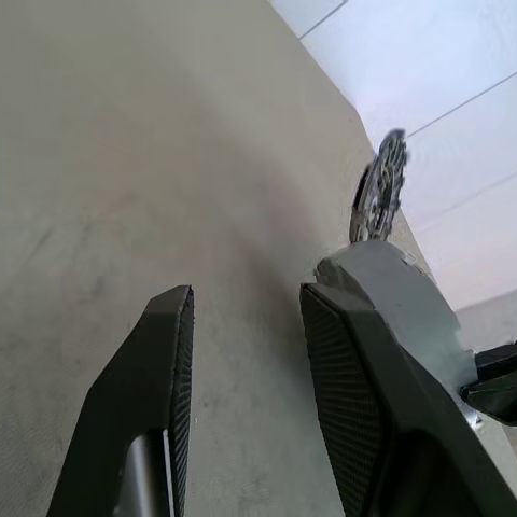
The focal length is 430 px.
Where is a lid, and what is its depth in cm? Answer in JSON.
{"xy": [379, 195], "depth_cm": 23.3}
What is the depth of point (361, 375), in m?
0.068
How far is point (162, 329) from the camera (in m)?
0.087
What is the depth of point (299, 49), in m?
0.653
